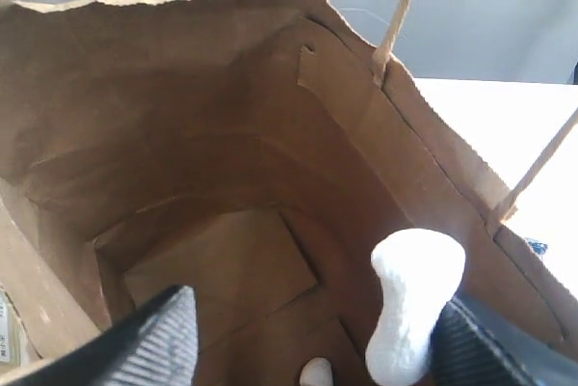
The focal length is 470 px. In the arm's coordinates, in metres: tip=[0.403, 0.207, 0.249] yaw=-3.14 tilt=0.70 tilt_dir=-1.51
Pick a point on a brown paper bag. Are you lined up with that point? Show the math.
Brown paper bag: pixel (194, 116)
Spot straight below the gripper: (316, 369)
Error right in the picture ≈ -0.071 m
Error up in the picture ≈ 0.132 m
Picture right, in the arm's axes = (cos(yaw), sin(yaw)) = (cos(-3.14), sin(-3.14)) = (-1.000, -0.002)
Picture up, in the arm's axes = (-sin(yaw), cos(yaw)) = (0.002, -1.000)
Move = error right × picture right + error up × picture up = -0.071 × (-1.000, -0.002) + 0.132 × (0.002, -1.000) = (0.071, -0.132) m
Target = tip + move = (0.403, 0.207) + (0.071, -0.132) = (0.474, 0.075) m
Length of the move = √(0.071² + (-0.132)²) = 0.150 m
Lined up (within 0.02 m)? 0.150 ≥ 0.02, so no
